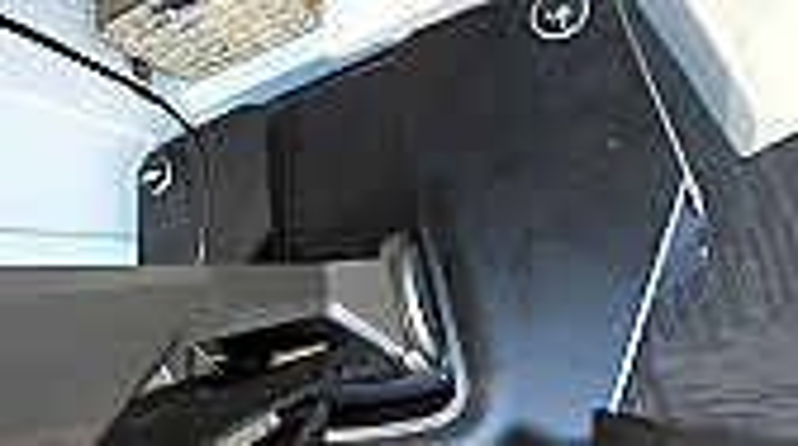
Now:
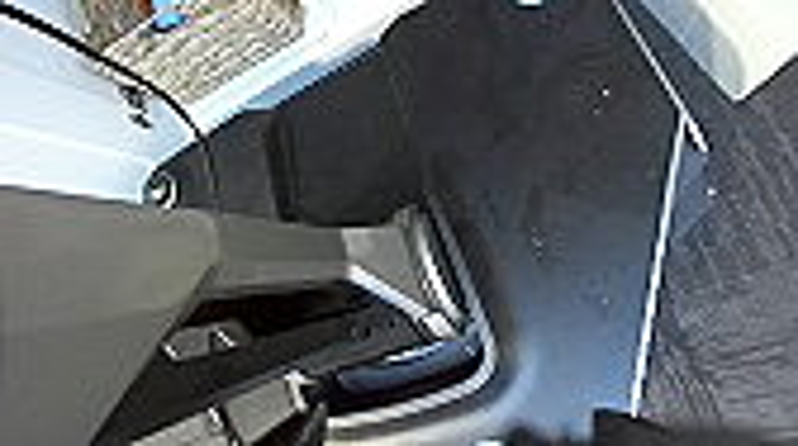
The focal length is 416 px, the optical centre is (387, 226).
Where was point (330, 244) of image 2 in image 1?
[312, 282]
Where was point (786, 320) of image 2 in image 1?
[760, 378]
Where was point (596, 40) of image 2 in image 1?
[611, 87]
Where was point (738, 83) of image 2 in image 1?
[748, 140]
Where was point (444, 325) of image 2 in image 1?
[420, 361]
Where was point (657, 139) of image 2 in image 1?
[658, 200]
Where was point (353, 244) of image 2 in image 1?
[336, 280]
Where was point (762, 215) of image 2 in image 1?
[752, 273]
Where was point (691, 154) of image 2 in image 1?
[689, 218]
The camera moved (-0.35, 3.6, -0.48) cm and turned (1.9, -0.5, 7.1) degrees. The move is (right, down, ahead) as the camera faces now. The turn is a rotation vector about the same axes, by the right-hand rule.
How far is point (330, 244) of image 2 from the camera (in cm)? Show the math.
Same point in image 1: (312, 282)
Lens distortion: small
With the camera's turn undone = (312, 282) rotated by (-1.9, 0.5, -7.1) degrees = (324, 305)
Shift in y = 305 − 244 = 61 px
Pixels from centre = 305 − 226 = 79 px
Depth = (focal length × move down − pixels from centre × move ahead) / shift = (416 × 3.6 − 79 × (-0.48)) / 61 = (1497.6 − (-37.92)) / 61 = 1535.52 / 61 = 25.2 cm
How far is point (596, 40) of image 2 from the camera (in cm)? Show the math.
Same point in image 1: (611, 87)
Lens distortion: small
With the camera's turn undone = (611, 87) rotated by (-1.9, 0.5, -7.1) degrees = (595, 75)
Shift in y = 75 − 40 = 35 px
Pixels from centre = 75 − 226 = -151 px
Depth = (focal length × move down − pixels from centre × move ahead) / shift = (416 × 3.6 − (-151) × (-0.48)) / 35 = (1497.6 − 72.48) / 35 = 1425.12 / 35 = 40.7 cm
